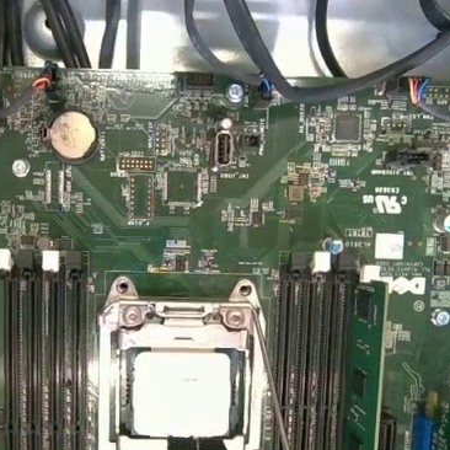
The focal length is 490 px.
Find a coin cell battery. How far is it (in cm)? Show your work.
Position in the image: (69, 133)
Opposite edges: (55, 118), (88, 151)
Size in the image = √((88 − 55)² + (151 − 118)²) = 47 px
True size ≈ 2.1 cm
Distance from the camera = focal length × true size / size in the image = 490 × 2.1 / 47 = 21.9 cm
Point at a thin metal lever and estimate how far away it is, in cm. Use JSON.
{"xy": [273, 402], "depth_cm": 23.0}
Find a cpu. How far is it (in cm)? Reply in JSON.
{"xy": [181, 391], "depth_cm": 22.2}
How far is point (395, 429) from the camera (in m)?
0.23
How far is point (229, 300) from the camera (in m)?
0.23
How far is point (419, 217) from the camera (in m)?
0.23
